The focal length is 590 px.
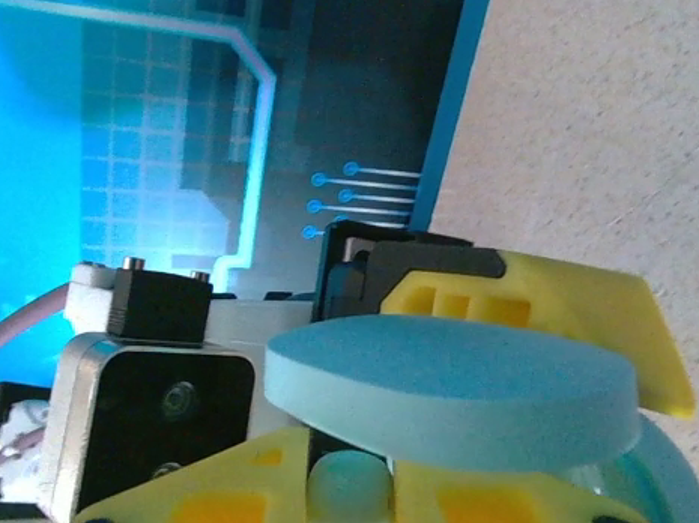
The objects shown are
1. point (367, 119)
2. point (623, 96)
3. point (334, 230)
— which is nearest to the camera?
point (334, 230)

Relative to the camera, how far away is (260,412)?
0.494ft

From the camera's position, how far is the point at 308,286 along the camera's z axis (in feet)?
2.64

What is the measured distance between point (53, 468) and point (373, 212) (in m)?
0.67

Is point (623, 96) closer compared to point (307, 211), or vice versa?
point (623, 96)

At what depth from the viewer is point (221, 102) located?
2.172ft

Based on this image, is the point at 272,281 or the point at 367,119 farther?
the point at 272,281

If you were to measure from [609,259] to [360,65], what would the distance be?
0.38 metres

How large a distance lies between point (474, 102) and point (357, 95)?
146 millimetres

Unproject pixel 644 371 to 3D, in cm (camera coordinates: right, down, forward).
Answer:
(4.9, 1.8, 9.8)

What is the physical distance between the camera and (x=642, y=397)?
0.10 metres

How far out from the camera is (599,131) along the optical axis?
451mm

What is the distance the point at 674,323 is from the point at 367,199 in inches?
17.53

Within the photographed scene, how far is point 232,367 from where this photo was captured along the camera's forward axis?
0.14 meters

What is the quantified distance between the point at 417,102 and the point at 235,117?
0.22 metres

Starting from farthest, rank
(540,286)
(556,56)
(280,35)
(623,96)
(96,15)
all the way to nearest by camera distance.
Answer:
(280,35) → (96,15) → (556,56) → (623,96) → (540,286)

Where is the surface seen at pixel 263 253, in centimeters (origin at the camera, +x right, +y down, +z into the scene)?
(-11.1, -1.1, 76.3)

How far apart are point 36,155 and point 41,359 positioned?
257 mm

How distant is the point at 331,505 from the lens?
3.40 inches

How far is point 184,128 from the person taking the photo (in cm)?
66.4

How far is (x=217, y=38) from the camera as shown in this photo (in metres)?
0.63

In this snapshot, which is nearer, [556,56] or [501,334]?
[501,334]

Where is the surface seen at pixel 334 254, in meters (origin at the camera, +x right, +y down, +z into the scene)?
(-0.004, -0.002, 0.171)
